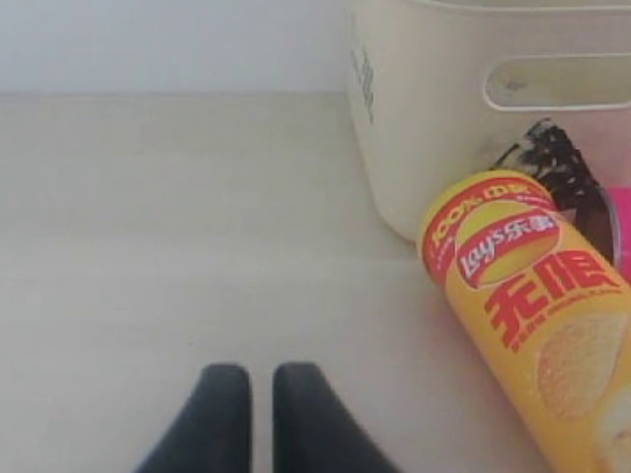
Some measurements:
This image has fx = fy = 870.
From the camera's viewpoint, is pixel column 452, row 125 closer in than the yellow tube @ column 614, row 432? no
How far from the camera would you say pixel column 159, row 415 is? 15.5 in
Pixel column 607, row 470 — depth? 12.0 in
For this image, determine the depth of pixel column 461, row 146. 18.0 in
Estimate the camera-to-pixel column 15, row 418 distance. 15.3 in
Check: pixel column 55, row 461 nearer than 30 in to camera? yes
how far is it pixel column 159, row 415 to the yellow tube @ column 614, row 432 7.6 in
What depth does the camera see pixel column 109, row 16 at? 25.8 in
